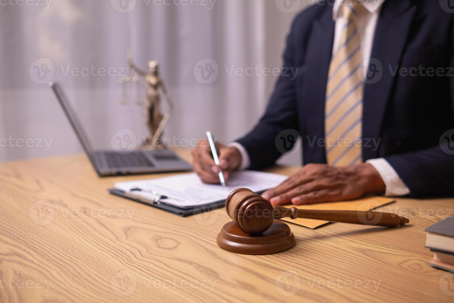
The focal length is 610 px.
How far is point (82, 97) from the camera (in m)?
1.651
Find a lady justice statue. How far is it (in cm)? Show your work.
Location: (150, 100)
Edges: (130, 50), (161, 148)
Size in pixels = sqrt((161 - 130)^2 + (148 - 50)^2) = 103 px
Actual size ≈ 23.2 cm
Distance = focal length * actual size / size in pixels = 610 * 23.2 / 103 = 137.4 cm
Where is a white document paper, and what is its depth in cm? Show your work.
Location: (198, 189)
Edges: (116, 188), (286, 177)
Size in pixels = sqrt((286 - 116)^2 + (188 - 177)^2) = 170 px
Actual size ≈ 26.9 cm
Distance = focal length * actual size / size in pixels = 610 * 26.9 / 170 = 96.5 cm
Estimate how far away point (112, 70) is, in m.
1.683
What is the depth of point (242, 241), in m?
0.719
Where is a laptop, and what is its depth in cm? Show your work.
Location: (119, 157)
Edges: (49, 83), (191, 169)
Size in pixels = sqrt((191 - 49)^2 + (169 - 83)^2) = 166 px
Actual size ≈ 31.6 cm
Distance = focal length * actual size / size in pixels = 610 * 31.6 / 166 = 116.1 cm
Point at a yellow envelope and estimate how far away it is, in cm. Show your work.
Location: (339, 206)
Edges: (280, 219), (393, 199)
Size in pixels = sqrt((393 - 280)^2 + (219 - 199)^2) = 115 px
Actual size ≈ 16.5 cm
Distance = focal length * actual size / size in pixels = 610 * 16.5 / 115 = 87.5 cm
